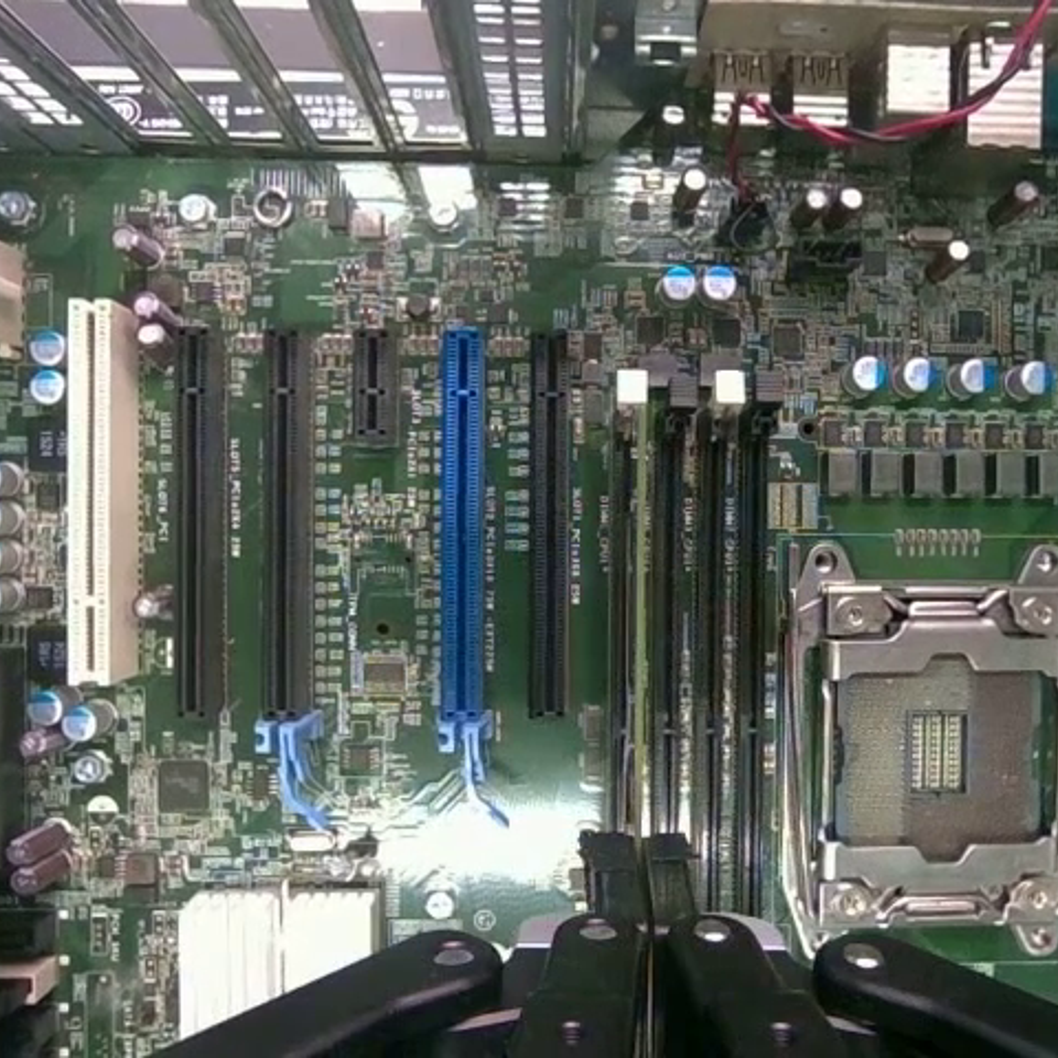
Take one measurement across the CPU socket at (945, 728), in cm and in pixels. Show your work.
Real size ≈ 8.3 cm
Edges: (944, 921), (947, 582)
Apparent size = √((947 - 944)² + (921 - 582)²) = 339 px
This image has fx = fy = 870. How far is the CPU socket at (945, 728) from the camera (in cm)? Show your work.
Depth = focal length · real size / apparent size = 870 · 8.3 / 339 = 21.3 cm
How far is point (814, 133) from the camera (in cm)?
19.9
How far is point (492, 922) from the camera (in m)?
0.21
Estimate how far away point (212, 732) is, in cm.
20.7
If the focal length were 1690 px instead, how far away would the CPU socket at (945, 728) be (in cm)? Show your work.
Depth = focal length · real size / apparent size = 1690 · 8.3 / 339 = 41.4 cm
